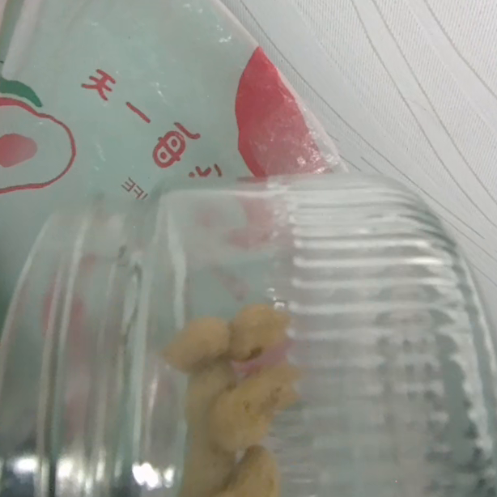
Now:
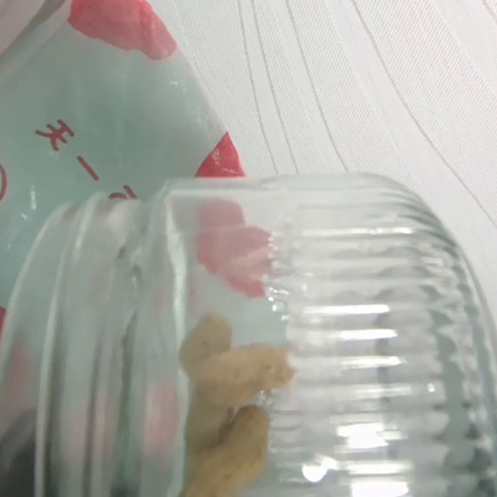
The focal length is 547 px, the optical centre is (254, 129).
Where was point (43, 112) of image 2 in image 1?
[79, 64]
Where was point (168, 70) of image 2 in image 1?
out of view
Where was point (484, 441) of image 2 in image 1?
on the gripper
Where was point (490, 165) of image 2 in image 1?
out of view
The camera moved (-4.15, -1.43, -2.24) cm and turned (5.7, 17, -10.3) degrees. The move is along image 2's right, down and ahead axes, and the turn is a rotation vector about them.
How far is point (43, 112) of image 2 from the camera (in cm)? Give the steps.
Match in image 1: (79, 64)
Lens distortion: small
With the camera's turn undone = (79, 64) rotated by (-5.7, -17, 10.3) degrees = (-109, 63)
Disparity in x = -109 - 43 = -152 px
Pixels from centre = -109 - 254 = -363 px
Depth = (focal length * move right - pixels from centre * move ahead) / disparity = (547 * (-4.15) - (-363) * (-2.24)) / (-152) = (-2270.05 - 813.12) / (-152) = -3083.17 / (-152) = 20.3 cm
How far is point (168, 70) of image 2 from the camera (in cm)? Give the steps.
Match in image 1: out of view, so can't triangulate
Depth by eye: about 19.7 cm
